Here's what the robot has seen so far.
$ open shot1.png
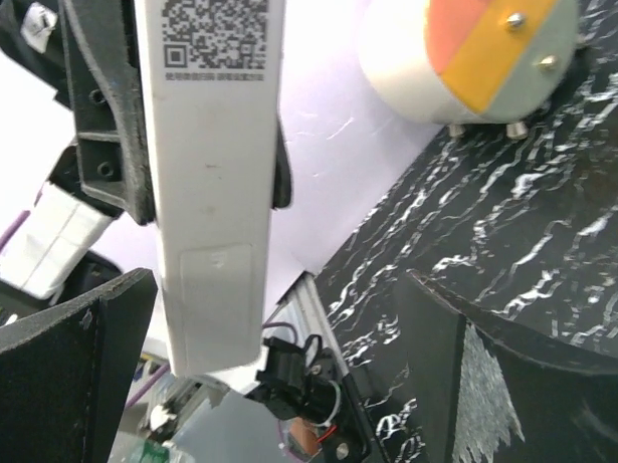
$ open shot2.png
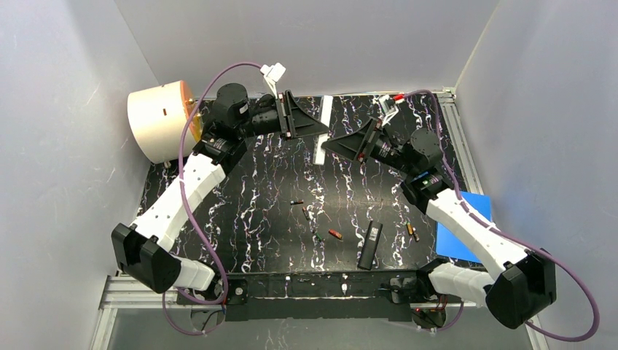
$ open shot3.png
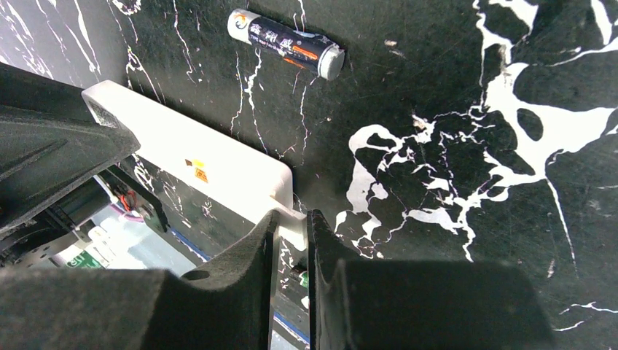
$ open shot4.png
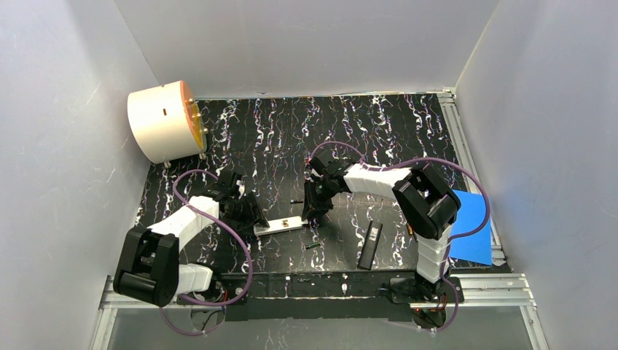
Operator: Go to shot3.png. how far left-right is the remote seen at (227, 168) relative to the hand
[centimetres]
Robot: Left 3.1 centimeters
